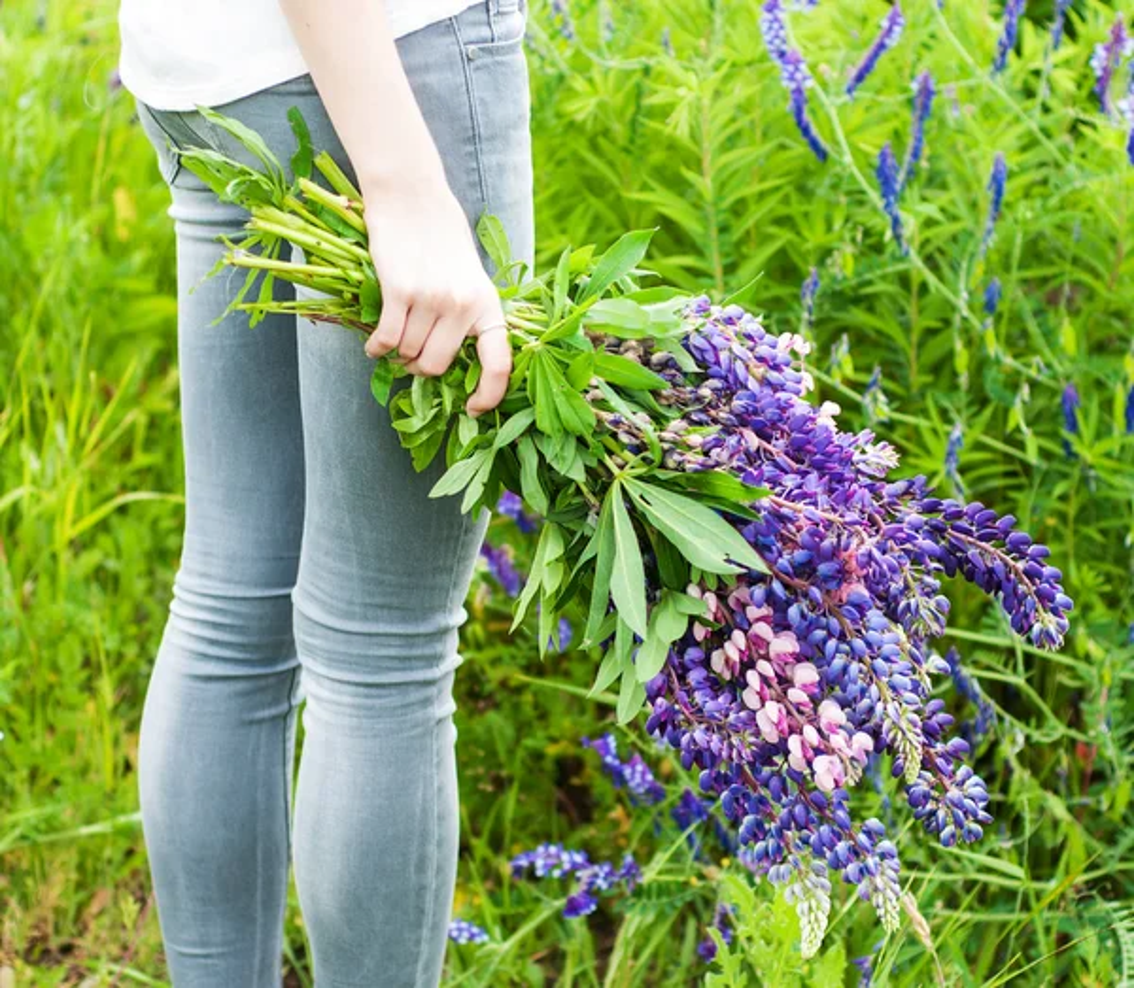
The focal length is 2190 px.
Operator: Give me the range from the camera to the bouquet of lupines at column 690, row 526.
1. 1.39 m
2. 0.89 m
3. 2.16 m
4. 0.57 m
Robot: 1. 1.39 m
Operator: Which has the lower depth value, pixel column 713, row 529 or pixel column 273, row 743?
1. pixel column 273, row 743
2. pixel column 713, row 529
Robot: 2. pixel column 713, row 529
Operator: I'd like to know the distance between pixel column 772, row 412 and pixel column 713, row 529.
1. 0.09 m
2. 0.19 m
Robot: 1. 0.09 m
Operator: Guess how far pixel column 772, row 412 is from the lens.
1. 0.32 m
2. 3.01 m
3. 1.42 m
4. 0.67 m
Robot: 3. 1.42 m
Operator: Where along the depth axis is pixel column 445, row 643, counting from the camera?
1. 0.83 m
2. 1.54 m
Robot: 2. 1.54 m
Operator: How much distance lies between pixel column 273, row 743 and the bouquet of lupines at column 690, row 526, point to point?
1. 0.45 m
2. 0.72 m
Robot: 1. 0.45 m
